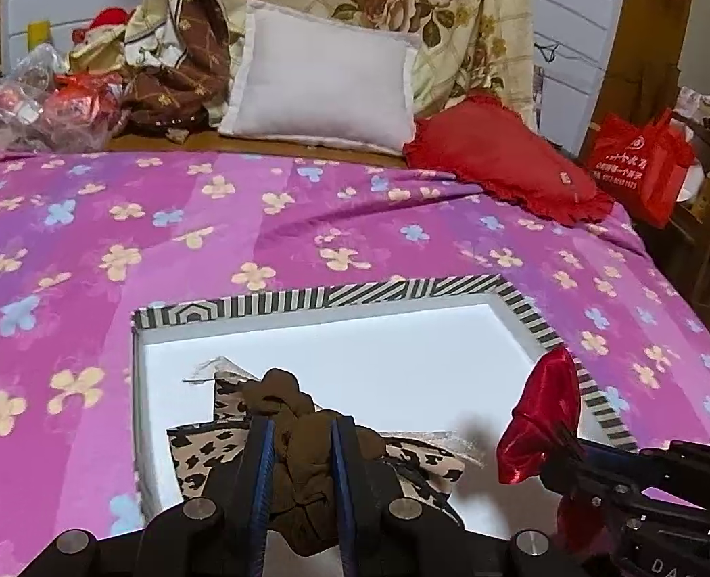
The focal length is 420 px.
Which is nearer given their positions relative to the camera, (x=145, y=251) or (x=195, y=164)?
(x=145, y=251)

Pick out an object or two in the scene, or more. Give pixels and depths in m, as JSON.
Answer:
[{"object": "brown scrunchie", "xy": [298, 444], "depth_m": 0.116}]

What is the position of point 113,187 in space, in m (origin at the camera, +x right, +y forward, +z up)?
(-0.307, 0.461, 0.137)

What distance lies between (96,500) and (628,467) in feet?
0.96

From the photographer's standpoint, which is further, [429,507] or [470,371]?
[470,371]

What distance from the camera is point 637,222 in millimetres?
968

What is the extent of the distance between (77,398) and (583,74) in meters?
1.41

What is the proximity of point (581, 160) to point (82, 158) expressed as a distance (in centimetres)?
136.3

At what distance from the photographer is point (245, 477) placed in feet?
0.28

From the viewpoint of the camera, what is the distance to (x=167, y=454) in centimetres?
21.4

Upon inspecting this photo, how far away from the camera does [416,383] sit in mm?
304

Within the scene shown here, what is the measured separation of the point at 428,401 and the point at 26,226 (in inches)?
18.12

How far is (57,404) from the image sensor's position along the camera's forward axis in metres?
0.22

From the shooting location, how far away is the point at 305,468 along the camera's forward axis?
111 mm

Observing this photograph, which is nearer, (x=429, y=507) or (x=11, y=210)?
(x=429, y=507)

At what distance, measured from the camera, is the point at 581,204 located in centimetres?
67.3

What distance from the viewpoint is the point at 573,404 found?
0.19 meters

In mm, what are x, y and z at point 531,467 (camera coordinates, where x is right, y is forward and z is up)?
(90, 180, -86)
